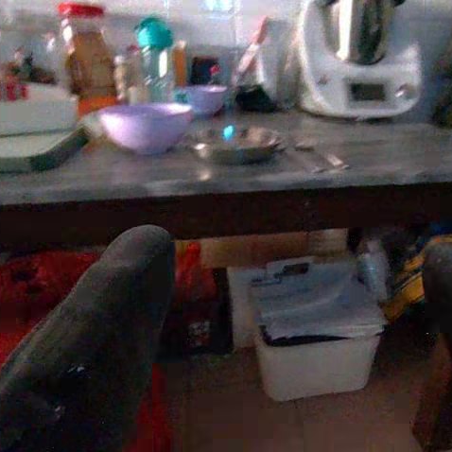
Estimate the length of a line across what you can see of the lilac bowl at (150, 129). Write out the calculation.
True size ≈ 12.4 cm
Opposite edges: (105, 129), (187, 129)
Apparent size = 187 − 105 = 82 px
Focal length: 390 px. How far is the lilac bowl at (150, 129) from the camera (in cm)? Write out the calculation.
Depth = focal length × true size ÷ apparent size = 390 × 12.4 ÷ 82 = 59.0 cm
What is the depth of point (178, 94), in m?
0.907
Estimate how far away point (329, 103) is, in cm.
88.6
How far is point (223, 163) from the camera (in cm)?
56.4
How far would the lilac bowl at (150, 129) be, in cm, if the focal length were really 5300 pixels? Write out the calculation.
Depth = focal length × true size ÷ apparent size = 5300 × 12.4 ÷ 82 = 801.5 cm
